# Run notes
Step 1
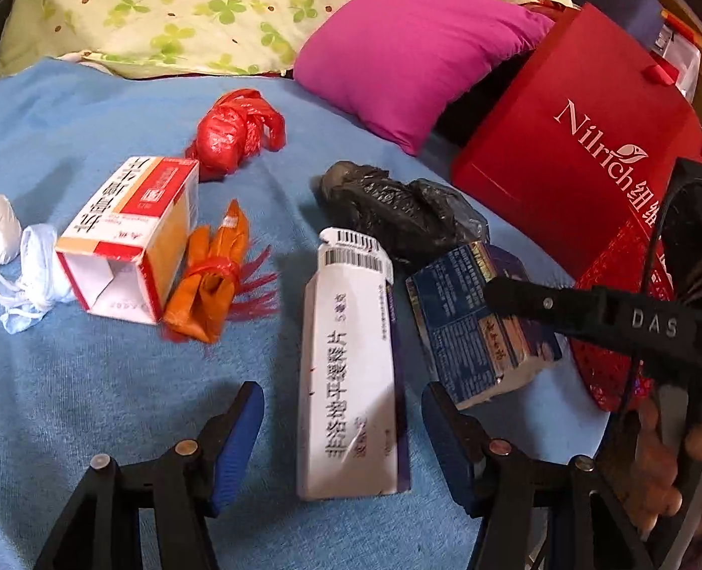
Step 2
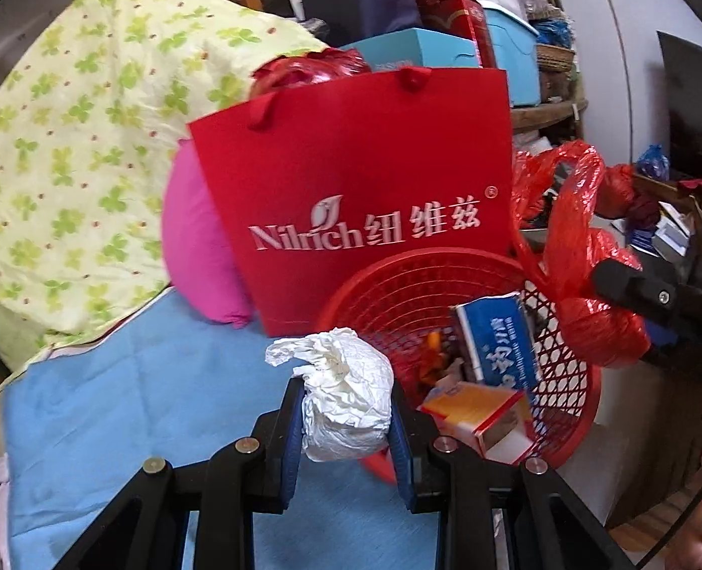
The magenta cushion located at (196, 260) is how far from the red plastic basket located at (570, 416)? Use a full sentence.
The real-world distance between the red plastic basket located at (570, 416) and the magenta cushion located at (196, 260) is approximately 0.557 m.
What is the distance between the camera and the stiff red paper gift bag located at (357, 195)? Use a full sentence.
The picture puts the stiff red paper gift bag located at (357, 195) at a depth of 0.283 m.
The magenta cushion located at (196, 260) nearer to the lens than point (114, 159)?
Yes.
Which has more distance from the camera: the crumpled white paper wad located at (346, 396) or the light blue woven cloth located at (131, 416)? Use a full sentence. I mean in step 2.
For the light blue woven cloth located at (131, 416) versus the crumpled white paper wad located at (346, 396), the deeper object is the light blue woven cloth.
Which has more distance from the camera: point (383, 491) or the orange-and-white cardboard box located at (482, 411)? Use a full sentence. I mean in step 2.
Comparing the orange-and-white cardboard box located at (482, 411) with point (383, 491), the object at greater depth is point (383, 491).
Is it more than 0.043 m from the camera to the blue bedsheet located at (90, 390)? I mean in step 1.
Yes.
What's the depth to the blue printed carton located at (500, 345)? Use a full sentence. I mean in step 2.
The blue printed carton located at (500, 345) is at a depth of 0.226 m.
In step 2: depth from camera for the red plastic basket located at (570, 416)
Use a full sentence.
From where the picture was taken, the red plastic basket located at (570, 416) is about 0.183 m away.
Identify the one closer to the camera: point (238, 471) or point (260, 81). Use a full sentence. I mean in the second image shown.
Between point (238, 471) and point (260, 81), the one closer to the camera is point (238, 471).
